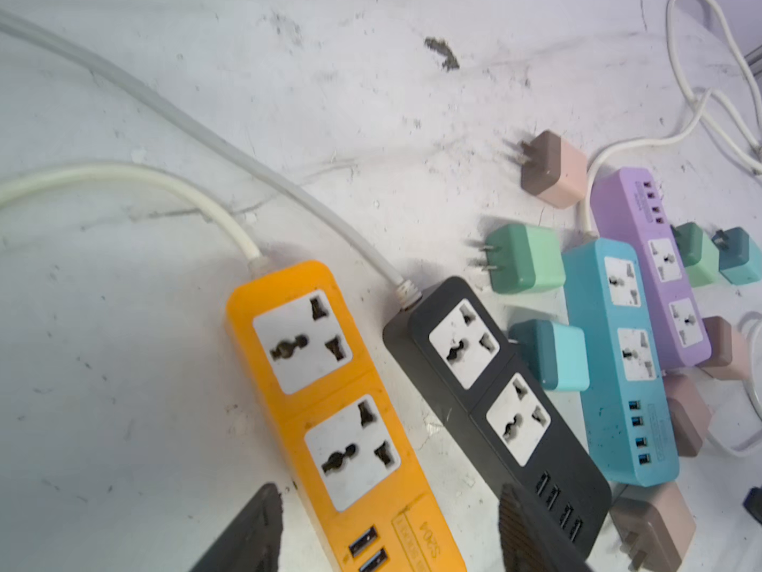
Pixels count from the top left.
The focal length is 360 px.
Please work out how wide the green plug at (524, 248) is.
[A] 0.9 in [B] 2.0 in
[B] 2.0 in
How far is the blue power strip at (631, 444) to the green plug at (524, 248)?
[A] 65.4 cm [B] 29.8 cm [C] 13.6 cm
[C] 13.6 cm
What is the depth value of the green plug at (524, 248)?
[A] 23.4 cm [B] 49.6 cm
[A] 23.4 cm
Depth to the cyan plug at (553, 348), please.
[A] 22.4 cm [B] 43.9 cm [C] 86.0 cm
[A] 22.4 cm
